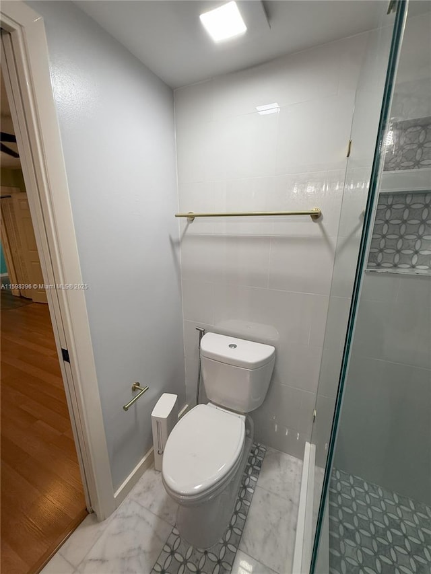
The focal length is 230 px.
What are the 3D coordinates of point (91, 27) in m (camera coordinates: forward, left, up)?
(0.88, 0.48, 1.01)

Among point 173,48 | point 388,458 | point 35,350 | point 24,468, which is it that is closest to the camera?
point 173,48

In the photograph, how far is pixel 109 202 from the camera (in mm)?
1024

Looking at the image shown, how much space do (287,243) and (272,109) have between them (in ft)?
2.21

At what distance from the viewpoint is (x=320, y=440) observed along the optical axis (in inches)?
37.1

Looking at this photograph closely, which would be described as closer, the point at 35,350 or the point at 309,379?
the point at 309,379

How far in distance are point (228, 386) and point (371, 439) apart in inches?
32.4

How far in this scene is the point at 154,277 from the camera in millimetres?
1352

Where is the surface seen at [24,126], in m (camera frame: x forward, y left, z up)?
(0.75, 0.63, 0.53)

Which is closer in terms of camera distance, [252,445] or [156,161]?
[156,161]

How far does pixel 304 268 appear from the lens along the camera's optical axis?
4.03 feet

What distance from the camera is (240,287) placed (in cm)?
141

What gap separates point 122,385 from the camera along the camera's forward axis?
3.92 ft

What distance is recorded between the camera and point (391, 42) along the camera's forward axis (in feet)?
1.64

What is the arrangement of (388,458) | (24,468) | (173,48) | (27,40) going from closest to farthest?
(27,40), (173,48), (388,458), (24,468)

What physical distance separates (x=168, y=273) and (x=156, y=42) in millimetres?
1091

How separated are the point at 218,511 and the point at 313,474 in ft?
1.58

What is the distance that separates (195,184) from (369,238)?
3.74 ft

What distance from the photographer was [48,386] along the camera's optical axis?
2.14 m

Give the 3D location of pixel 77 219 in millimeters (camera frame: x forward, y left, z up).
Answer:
(897, 548, 267)

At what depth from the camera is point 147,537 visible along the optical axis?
3.66 feet

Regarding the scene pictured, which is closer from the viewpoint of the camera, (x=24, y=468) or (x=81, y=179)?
(x=81, y=179)

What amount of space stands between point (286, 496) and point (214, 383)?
73 cm
